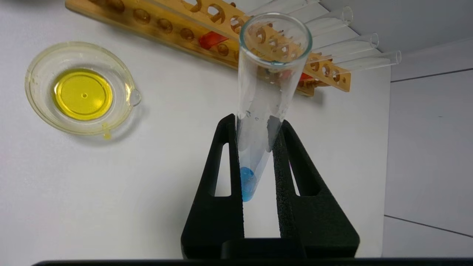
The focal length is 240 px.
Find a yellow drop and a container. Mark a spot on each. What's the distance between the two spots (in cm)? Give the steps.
Yellow drop: pixel (106, 135), depth ~ 27.5 cm
Container: pixel (33, 99), depth ~ 23.5 cm
Offset across the image ~ 6.4 cm
Depth offset = 27.5 - 23.5 = 4.0 cm
Distance = sqrt(offset across the image**2 + depth offset**2) = sqrt(6.4**2 + 4.0**2) = 7.5 cm
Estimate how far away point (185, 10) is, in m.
0.24
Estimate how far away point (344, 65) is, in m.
0.39
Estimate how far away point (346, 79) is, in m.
0.41
